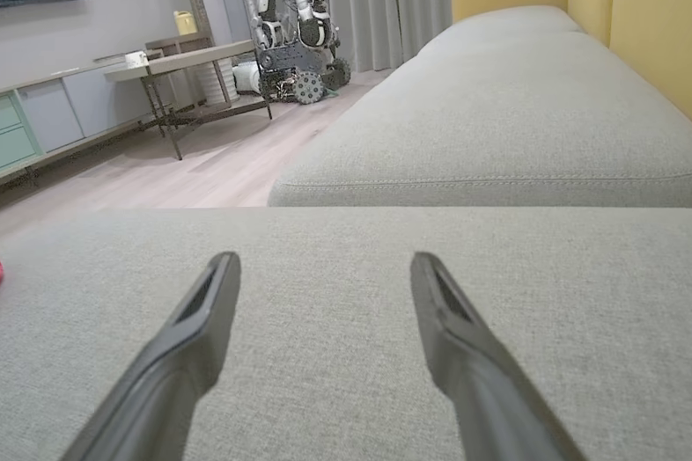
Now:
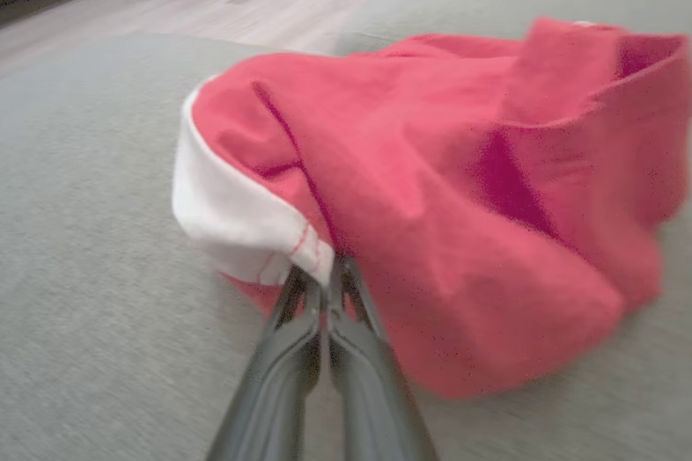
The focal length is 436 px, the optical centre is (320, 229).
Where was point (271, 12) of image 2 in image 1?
[228, 175]
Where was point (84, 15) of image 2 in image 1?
[55, 201]
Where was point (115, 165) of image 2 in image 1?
[34, 341]
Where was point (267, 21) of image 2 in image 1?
[225, 183]
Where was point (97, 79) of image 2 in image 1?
[36, 261]
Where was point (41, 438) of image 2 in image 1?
out of view
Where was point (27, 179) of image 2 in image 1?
out of view
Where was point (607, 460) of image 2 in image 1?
out of view
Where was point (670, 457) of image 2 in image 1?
out of view
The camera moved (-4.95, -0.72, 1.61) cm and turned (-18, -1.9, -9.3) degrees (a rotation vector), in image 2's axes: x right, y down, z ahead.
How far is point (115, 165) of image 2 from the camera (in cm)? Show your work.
Match in image 1: (34, 341)
Lens distortion: small
With the camera's turn undone = (34, 341) rotated by (18, 1.9, 9.3) degrees = (55, 157)
Disparity in x = 55 - 115 = -60 px
Pixels from centre = 55 - 320 = -265 px
Depth = (focal length * move right - pixels from centre * move ahead) / disparity = (436 * (-4.95) - (-265) * 1.61) / (-60) = (-2158.2 - (-426.65)) / (-60) = -1731.55 / (-60) = 28.9 cm
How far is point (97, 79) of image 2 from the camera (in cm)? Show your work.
Match in image 1: (36, 261)
Lens distortion: small
With the camera's turn undone = (36, 261) rotated by (18, 1.9, 9.3) degrees = (54, 76)
Disparity in x = 54 - 97 = -43 px
Pixels from centre = 54 - 320 = -266 px
Depth = (focal length * move right - pixels from centre * move ahead) / disparity = (436 * (-4.95) - (-266) * 1.61) / (-43) = (-2158.2 - (-428.26)) / (-43) = -1729.94 / (-43) = 40.2 cm
